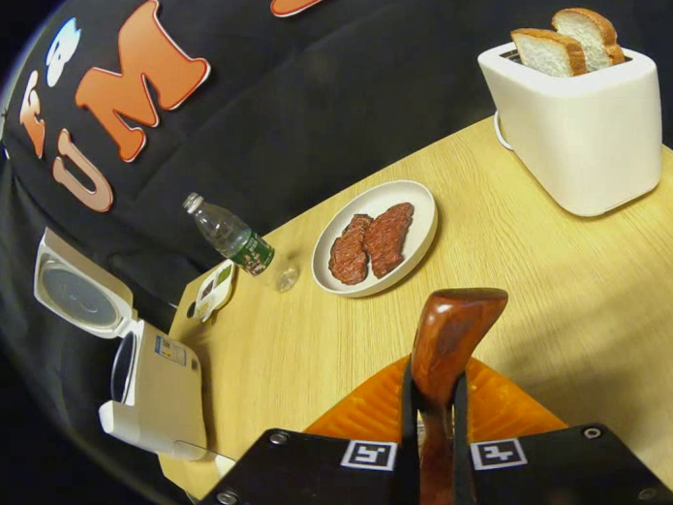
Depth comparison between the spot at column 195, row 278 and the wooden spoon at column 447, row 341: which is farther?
The spot at column 195, row 278.
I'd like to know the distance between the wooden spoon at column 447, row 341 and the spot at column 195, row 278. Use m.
0.999 m.
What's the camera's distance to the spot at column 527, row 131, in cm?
23.9 cm.
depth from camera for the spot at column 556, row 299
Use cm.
21.6 cm.
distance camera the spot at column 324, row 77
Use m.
0.476 m.
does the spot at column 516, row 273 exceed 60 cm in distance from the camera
No.
